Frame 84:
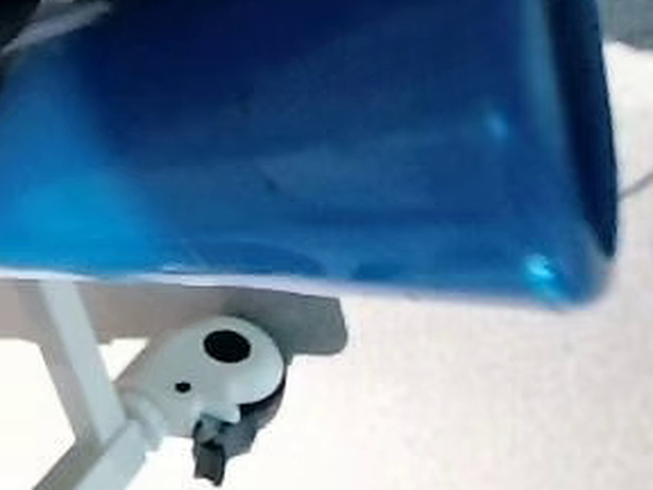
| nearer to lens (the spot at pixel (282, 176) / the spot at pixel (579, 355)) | the spot at pixel (282, 176) |
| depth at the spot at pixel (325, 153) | 78 millimeters |
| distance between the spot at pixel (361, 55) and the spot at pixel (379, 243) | 20 millimeters |
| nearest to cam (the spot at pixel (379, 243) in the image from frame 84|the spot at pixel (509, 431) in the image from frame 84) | the spot at pixel (379, 243) in the image from frame 84 |
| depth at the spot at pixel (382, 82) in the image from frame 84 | 73 millimeters |
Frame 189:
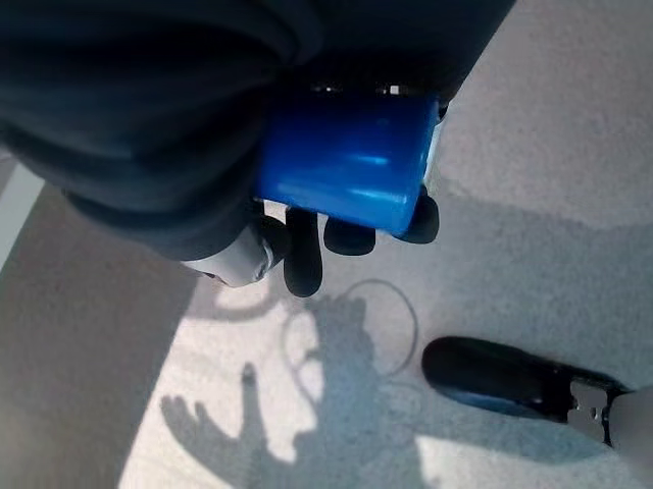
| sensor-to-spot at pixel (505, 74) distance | 458 millimeters |
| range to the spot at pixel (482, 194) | 435 millimeters |
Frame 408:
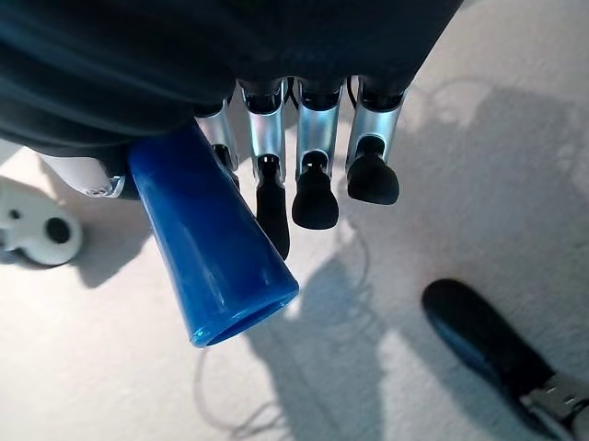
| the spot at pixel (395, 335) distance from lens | 392 millimeters |
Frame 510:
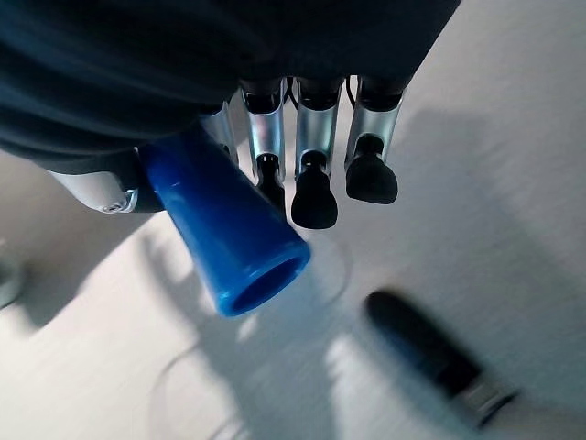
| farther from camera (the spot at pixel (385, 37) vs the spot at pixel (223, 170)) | the spot at pixel (223, 170) |
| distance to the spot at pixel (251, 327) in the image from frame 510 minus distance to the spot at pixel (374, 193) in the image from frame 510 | 274 millimeters |
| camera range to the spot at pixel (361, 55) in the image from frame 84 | 74 millimeters |
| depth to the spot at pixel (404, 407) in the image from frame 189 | 406 millimeters |
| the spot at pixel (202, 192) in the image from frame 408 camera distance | 87 millimeters |
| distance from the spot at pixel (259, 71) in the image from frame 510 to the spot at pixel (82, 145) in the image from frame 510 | 46 millimeters |
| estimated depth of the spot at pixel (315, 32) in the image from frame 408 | 62 millimeters |
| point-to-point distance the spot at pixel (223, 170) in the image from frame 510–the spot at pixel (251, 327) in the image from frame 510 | 337 millimeters |
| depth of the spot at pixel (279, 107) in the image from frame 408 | 121 millimeters |
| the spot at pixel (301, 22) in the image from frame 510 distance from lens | 63 millimeters |
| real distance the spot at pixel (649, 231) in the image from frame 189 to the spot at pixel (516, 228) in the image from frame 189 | 166 millimeters |
